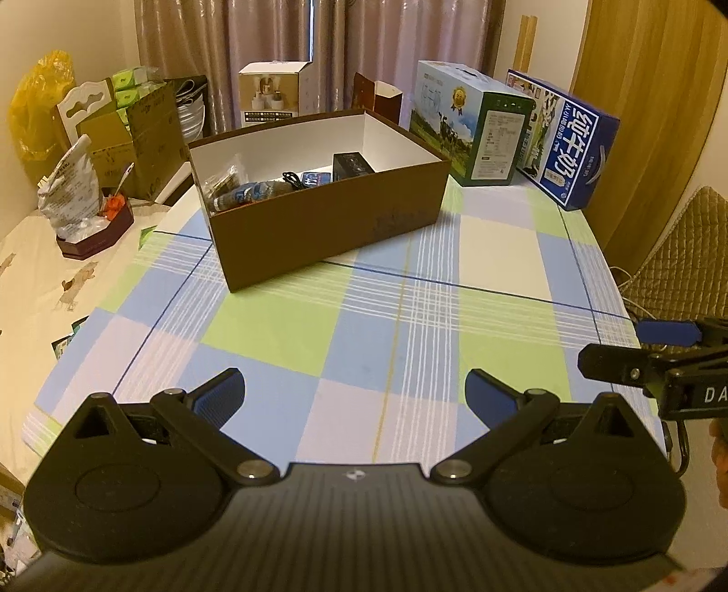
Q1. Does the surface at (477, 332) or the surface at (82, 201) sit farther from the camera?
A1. the surface at (82, 201)

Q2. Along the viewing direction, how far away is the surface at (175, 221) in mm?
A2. approx. 505 millimetres

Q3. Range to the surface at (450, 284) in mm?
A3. approx. 440 millimetres

